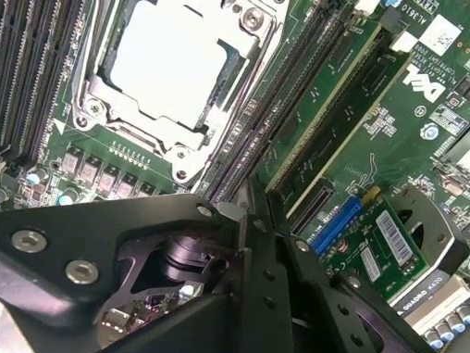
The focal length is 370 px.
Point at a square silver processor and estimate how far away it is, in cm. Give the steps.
Pixel: (172, 76)
Opposite edges: (98, 19), (245, 99)
Apparent span = sqrt((245 - 98)^2 + (99 - 19)^2) = 167 px
Real span: about 7.2 cm
Depth = focal length * real span / apparent span = 370 * 7.2 / 167 = 16.0 cm
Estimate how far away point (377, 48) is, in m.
0.152
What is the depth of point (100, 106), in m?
0.174
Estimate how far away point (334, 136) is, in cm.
16.3
